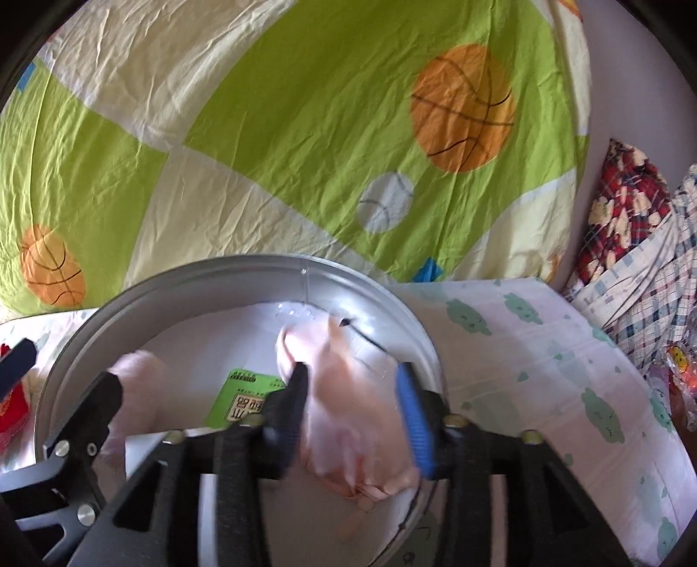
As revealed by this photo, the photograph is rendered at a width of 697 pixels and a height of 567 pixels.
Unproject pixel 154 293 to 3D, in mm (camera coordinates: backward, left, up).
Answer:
(-202, 186, 6)

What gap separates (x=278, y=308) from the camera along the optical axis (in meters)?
0.26

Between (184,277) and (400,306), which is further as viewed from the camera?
(184,277)

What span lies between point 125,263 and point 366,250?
0.30 metres

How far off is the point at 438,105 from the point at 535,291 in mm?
285

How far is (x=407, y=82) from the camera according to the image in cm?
19.8

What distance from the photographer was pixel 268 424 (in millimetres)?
75

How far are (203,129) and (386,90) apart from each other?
0.584 feet

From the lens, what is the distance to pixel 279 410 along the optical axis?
0.08 m

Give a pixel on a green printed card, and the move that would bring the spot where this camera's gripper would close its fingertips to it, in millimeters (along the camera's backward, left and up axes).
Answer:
(244,395), offset (-18, 66, -21)

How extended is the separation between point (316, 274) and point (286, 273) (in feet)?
0.10

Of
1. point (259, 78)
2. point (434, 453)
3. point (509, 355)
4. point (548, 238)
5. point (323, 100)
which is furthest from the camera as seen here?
point (548, 238)

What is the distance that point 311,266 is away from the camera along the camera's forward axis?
0.24 m

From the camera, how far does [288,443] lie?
7.1 cm

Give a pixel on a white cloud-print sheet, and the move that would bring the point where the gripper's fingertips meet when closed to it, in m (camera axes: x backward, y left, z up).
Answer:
(523, 349), offset (-0.101, -0.175, -0.014)

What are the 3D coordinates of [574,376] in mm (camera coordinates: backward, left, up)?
(-193, -226, -77)

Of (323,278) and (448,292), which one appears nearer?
(323,278)

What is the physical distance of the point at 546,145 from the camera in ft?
0.75

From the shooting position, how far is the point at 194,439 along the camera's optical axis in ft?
0.21
